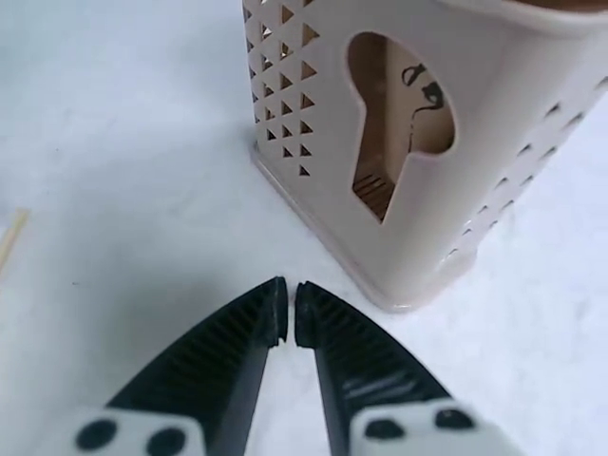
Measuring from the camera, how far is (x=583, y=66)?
0.11 meters

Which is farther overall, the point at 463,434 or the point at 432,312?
the point at 432,312

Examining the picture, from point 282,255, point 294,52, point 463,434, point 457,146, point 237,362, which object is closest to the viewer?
point 463,434

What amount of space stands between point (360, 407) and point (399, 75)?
10.0 centimetres

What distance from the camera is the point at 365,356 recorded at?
0.10 meters

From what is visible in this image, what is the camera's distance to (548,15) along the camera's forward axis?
3.55 inches

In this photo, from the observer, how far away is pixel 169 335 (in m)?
0.21

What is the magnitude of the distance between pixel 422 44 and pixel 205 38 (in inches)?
10.83

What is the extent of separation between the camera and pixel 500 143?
0.12 meters

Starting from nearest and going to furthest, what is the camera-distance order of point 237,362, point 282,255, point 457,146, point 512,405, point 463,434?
point 463,434
point 237,362
point 457,146
point 512,405
point 282,255

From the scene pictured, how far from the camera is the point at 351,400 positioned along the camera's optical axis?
8.5cm

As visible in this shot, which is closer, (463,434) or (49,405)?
(463,434)

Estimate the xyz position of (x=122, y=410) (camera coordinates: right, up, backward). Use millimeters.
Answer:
(-34, -33, -78)

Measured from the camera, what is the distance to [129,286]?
0.734 feet

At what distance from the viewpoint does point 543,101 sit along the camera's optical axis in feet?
0.36

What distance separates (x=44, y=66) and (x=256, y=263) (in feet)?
0.76

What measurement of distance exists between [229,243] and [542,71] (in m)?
0.18

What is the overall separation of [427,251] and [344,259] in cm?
6.6

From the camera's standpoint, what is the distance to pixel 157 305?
0.22 metres

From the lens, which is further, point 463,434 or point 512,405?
point 512,405

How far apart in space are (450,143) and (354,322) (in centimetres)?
6.1

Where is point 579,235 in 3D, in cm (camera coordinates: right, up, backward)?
(16.0, -0.4, -25.8)

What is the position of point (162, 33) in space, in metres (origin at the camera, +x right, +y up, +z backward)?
(-0.120, 0.155, -0.343)
